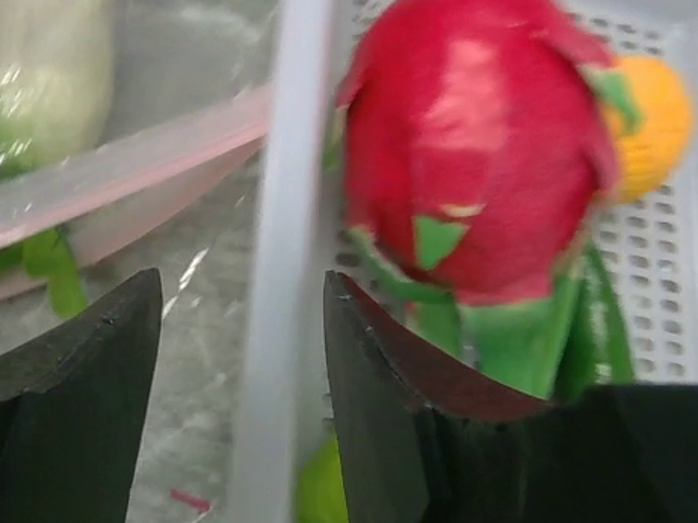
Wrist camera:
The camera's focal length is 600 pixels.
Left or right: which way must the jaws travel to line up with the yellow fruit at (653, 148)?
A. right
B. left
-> A
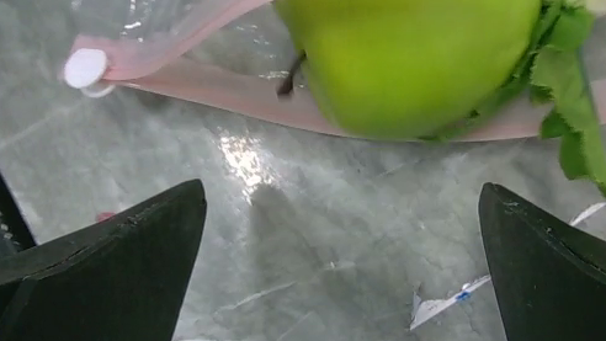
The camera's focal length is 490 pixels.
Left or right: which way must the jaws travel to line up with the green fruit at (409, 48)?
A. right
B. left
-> A
